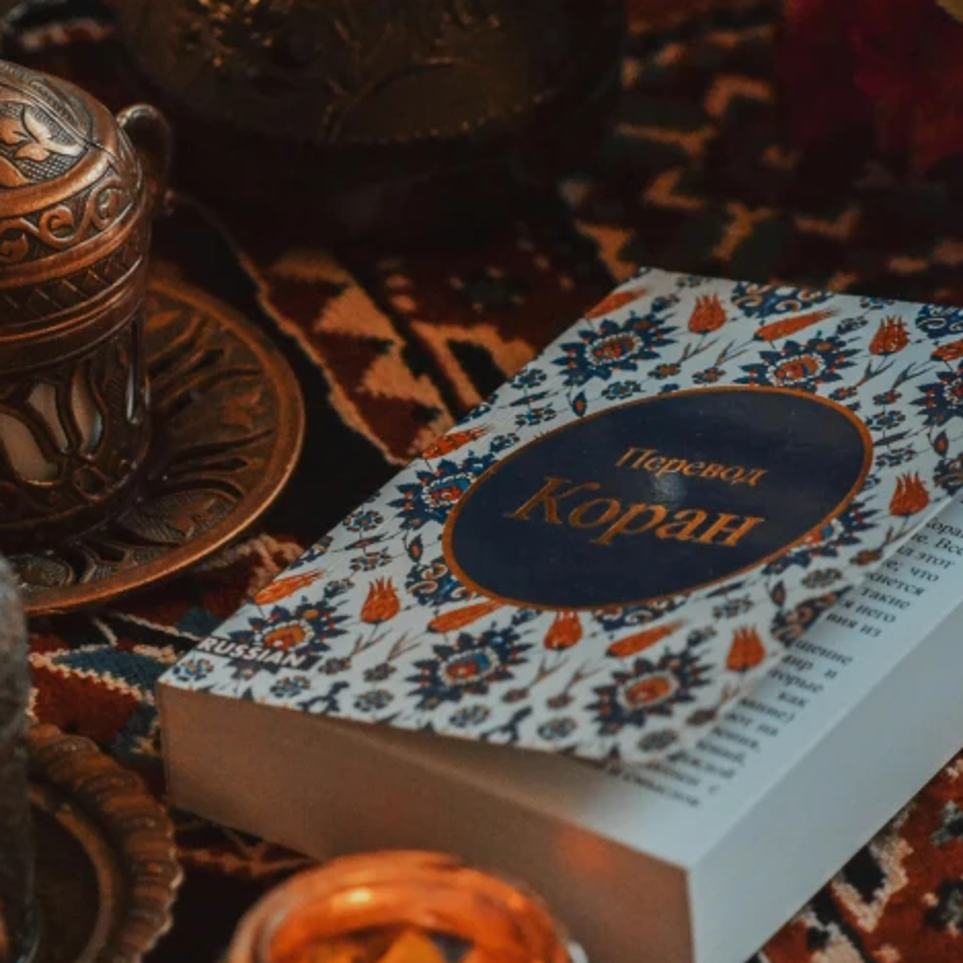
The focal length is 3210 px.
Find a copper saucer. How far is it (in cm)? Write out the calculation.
Position in the image: (189, 458)
Edge pixels: (70, 610), (259, 335)
Size in the image = sqrt((259 - 70)**2 + (610 - 335)**2) = 334 px
Physical size ~ 8.1 cm
Depth = focal length * physical size / size in the image = 3210 * 8.1 / 334 = 77.8 cm
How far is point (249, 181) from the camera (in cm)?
85.3
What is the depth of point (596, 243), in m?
0.885
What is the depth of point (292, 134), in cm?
83.6
